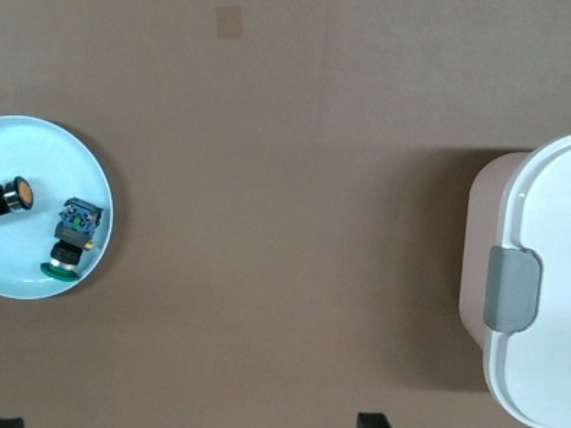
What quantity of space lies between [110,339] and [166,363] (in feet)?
0.214

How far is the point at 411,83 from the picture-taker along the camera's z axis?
56.0 cm

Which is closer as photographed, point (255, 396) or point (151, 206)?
point (151, 206)

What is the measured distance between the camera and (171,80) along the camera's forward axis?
54.2 centimetres

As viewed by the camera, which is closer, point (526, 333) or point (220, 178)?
point (526, 333)

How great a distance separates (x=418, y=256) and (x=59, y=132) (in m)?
0.380

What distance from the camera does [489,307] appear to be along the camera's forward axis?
44.8cm

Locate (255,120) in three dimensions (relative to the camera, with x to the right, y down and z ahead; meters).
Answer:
(-0.031, -0.092, 0.554)

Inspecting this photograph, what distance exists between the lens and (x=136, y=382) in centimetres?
58.7

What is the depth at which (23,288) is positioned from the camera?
551mm

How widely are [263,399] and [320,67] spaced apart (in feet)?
1.149

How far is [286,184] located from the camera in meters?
0.567

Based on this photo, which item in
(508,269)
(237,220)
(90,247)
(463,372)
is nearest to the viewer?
(508,269)

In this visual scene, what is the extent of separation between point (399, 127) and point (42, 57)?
35.9 centimetres

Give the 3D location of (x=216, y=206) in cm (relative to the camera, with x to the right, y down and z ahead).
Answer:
(-7.1, -0.8, 56.5)

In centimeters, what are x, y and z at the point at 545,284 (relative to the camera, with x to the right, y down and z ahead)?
(19.4, 5.3, 44.0)

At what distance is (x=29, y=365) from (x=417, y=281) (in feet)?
1.375

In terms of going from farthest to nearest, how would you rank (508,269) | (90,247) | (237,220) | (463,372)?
(463,372) → (237,220) → (90,247) → (508,269)

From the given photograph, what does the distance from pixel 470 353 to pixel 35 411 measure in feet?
1.545

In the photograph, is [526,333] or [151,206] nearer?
[526,333]

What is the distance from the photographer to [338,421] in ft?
2.003

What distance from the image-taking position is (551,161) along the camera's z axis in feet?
1.396

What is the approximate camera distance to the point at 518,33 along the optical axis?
0.561m
